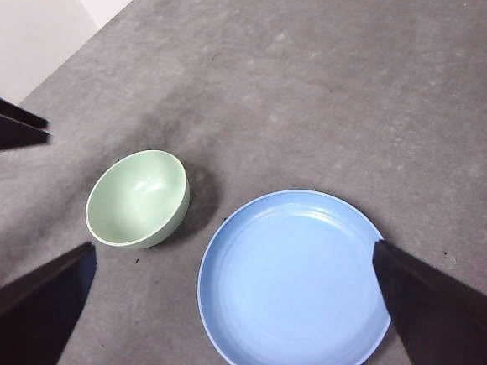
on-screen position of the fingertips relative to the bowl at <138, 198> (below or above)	below
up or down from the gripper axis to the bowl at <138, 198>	down
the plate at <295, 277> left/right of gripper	right
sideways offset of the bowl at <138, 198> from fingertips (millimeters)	left: 134
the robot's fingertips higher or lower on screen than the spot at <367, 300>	higher
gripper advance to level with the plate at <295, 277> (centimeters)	23
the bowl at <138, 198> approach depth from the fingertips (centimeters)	37
